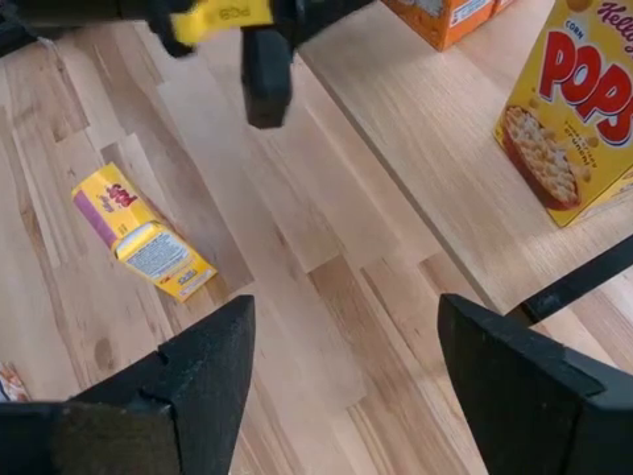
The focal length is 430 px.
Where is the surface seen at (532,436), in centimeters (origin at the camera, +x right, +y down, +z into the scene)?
(3.4, 3.2, 6.8)

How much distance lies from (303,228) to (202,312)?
0.406ft

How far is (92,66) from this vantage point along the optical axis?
0.534m

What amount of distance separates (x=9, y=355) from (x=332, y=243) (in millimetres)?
325

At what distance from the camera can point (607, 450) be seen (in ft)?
0.172

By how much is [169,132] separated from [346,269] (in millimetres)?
258

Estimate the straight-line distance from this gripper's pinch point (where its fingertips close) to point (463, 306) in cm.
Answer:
2.8

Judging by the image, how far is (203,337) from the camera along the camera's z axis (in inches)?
3.13

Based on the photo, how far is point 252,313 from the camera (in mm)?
102

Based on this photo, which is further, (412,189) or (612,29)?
(412,189)

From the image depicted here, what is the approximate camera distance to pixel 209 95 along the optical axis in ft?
1.623

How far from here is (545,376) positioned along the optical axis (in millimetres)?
64

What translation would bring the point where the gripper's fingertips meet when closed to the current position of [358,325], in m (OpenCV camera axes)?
(0.027, 0.058, 0.266)

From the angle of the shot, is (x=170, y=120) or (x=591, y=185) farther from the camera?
(x=170, y=120)

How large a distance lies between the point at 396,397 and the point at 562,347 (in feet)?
0.978

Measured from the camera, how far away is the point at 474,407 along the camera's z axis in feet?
0.283

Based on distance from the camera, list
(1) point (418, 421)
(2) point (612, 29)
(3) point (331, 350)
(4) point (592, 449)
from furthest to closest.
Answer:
(3) point (331, 350)
(1) point (418, 421)
(2) point (612, 29)
(4) point (592, 449)

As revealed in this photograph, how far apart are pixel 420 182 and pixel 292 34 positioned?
0.110 m

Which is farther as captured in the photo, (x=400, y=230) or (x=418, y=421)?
(x=400, y=230)

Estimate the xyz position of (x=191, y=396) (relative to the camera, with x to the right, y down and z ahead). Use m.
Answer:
(-0.019, 0.025, 0.065)

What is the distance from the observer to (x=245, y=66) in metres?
0.216

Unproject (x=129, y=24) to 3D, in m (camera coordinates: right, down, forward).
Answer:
(-0.247, -0.282, 0.558)

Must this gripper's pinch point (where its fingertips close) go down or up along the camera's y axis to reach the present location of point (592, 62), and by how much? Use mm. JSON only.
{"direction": "up", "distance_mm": 91}

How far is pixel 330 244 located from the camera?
1.337ft

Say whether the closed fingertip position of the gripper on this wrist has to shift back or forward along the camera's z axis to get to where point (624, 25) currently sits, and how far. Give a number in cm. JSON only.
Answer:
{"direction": "forward", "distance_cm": 4.8}

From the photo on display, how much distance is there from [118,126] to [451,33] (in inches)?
15.12

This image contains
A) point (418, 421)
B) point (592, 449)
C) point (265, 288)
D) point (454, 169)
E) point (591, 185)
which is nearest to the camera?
point (592, 449)
